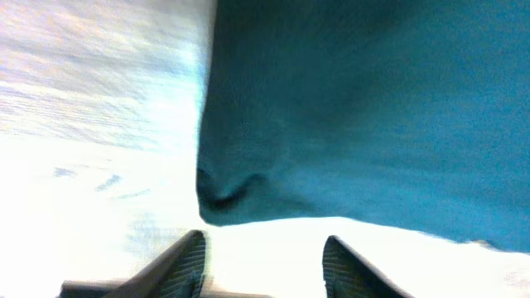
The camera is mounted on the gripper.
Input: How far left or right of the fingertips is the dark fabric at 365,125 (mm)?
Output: 59 millimetres to the right, more or less.
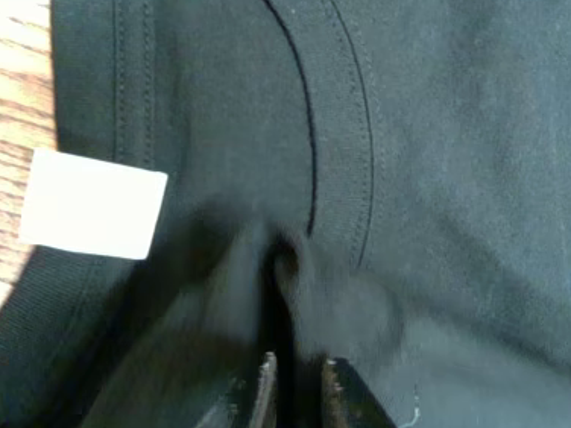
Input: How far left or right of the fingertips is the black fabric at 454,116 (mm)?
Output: 53 millimetres to the right, more or less.
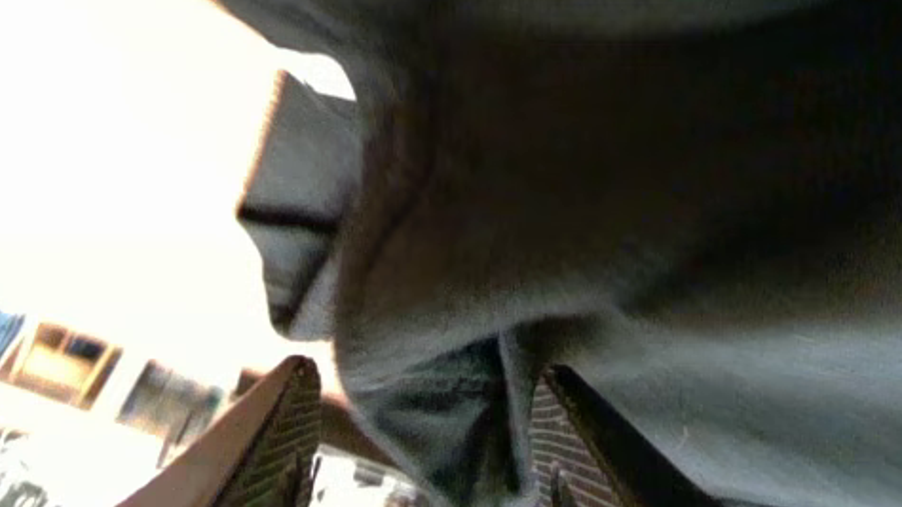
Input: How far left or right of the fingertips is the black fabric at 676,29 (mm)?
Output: 35 millimetres to the right, more or less.
